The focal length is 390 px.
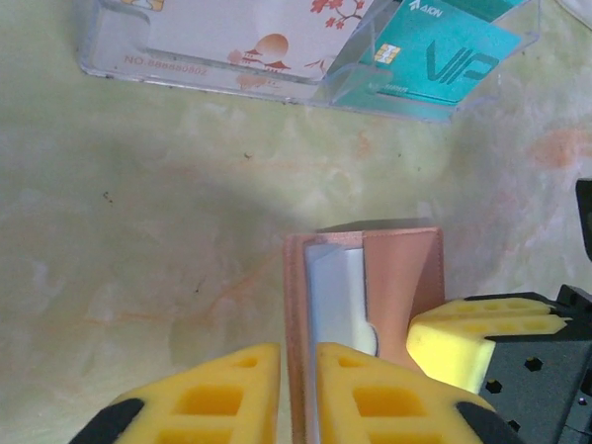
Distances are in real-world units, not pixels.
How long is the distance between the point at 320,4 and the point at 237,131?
2.09 inches

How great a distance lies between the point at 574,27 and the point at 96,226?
45.2cm

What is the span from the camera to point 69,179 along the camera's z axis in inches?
4.54

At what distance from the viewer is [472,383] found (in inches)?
6.15

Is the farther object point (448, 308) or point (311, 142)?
point (448, 308)

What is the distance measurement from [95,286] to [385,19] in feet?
0.454

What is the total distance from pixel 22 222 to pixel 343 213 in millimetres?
122

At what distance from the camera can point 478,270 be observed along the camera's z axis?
24.3cm

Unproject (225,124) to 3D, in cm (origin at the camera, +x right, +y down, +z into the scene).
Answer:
(-2.7, -3.7, 14.7)

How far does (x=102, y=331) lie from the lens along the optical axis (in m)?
0.118

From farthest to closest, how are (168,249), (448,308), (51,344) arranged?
(448,308) → (168,249) → (51,344)

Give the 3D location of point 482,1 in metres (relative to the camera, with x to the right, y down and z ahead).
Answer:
(0.089, -0.105, 0.183)

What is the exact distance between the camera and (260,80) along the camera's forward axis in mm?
147

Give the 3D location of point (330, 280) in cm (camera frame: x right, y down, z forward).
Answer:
(1.5, 2.5, 17.1)

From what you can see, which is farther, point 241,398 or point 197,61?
point 197,61

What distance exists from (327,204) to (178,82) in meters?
0.079

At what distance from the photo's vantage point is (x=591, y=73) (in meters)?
0.386

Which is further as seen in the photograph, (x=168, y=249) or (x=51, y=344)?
(x=168, y=249)

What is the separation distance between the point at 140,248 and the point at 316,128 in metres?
0.091

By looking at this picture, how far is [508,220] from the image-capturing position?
0.883 feet

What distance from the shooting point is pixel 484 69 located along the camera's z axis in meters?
0.197

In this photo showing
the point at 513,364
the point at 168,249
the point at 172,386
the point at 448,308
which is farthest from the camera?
the point at 448,308

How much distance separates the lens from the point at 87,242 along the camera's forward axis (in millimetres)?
117
